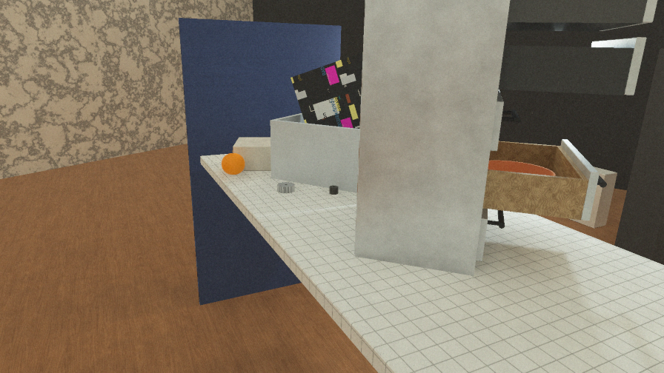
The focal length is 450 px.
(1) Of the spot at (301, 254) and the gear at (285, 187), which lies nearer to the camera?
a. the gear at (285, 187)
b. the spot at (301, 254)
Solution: b
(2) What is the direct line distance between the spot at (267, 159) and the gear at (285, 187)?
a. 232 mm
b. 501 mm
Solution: a
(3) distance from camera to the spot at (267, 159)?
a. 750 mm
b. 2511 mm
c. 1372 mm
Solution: c
